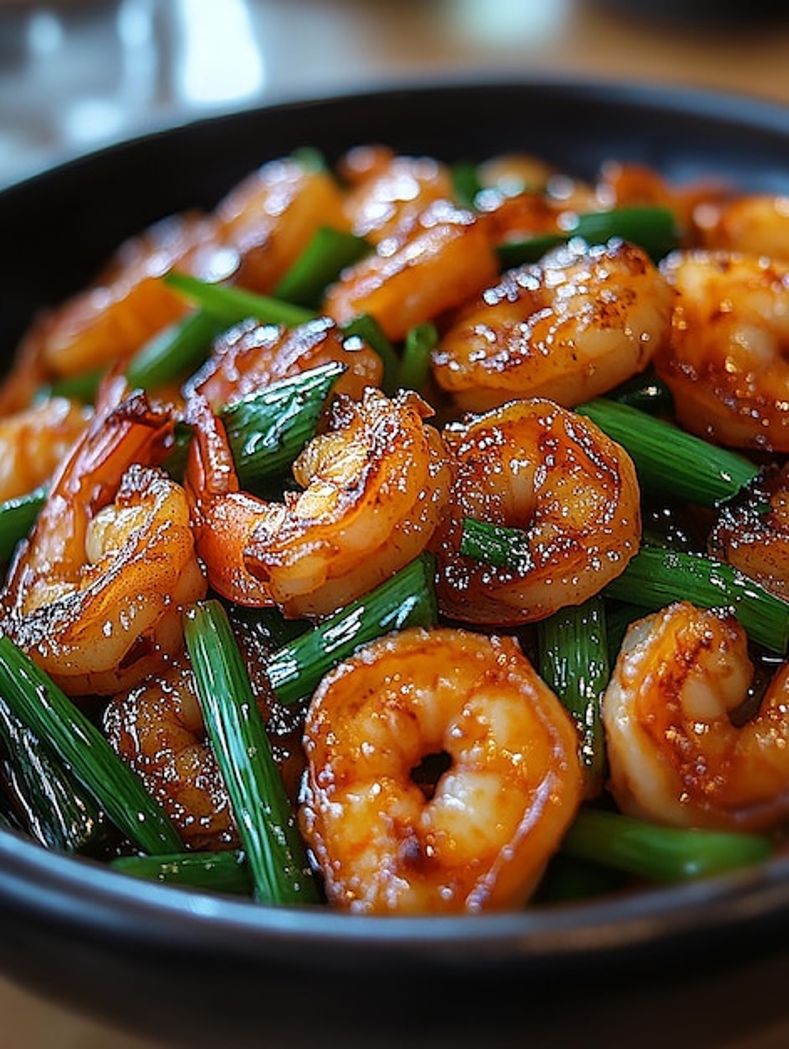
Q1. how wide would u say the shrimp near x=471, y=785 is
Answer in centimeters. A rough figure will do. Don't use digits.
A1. four centimetres

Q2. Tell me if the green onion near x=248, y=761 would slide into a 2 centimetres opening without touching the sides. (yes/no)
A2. yes

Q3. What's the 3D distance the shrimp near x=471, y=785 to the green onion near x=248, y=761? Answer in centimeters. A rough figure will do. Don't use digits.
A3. four centimetres

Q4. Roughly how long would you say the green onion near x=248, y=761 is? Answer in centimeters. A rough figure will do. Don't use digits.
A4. five centimetres

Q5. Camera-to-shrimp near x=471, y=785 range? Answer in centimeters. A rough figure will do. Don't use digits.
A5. twenty-nine centimetres

